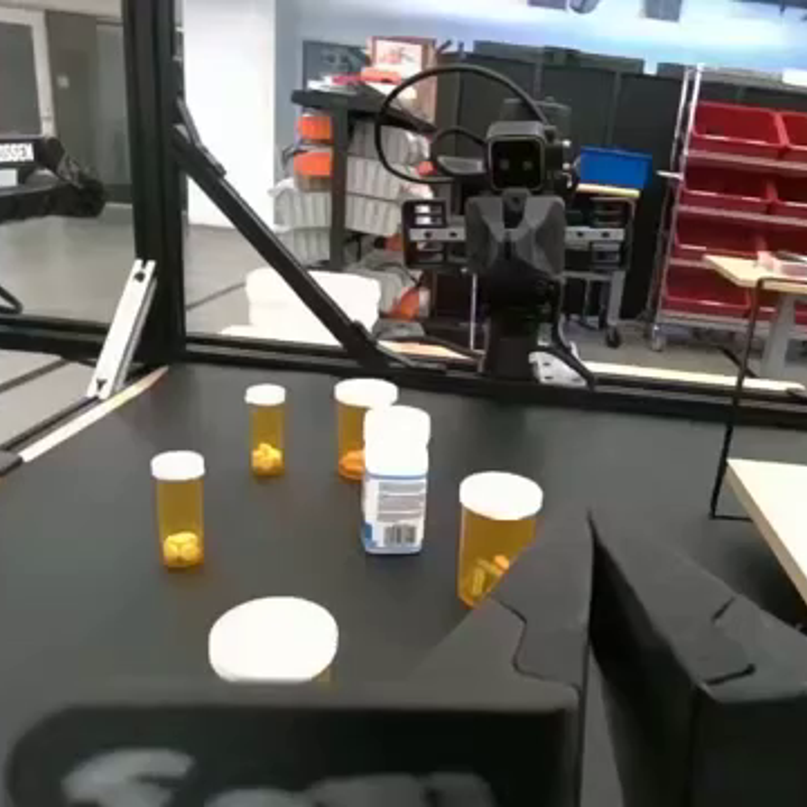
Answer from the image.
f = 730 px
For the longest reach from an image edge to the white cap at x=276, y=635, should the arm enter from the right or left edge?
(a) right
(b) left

a

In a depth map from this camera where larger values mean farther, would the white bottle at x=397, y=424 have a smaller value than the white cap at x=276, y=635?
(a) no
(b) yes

a

